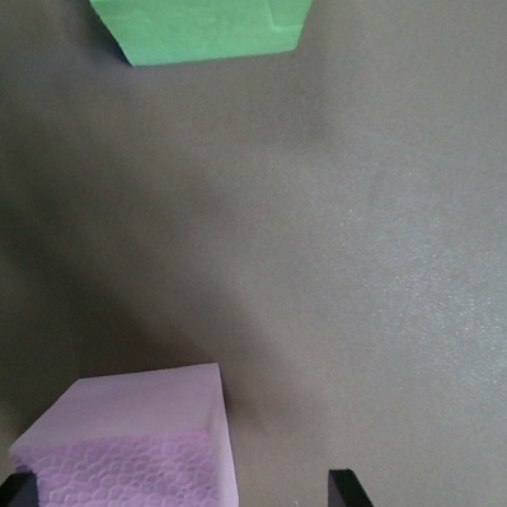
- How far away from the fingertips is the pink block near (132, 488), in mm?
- About 31 mm.
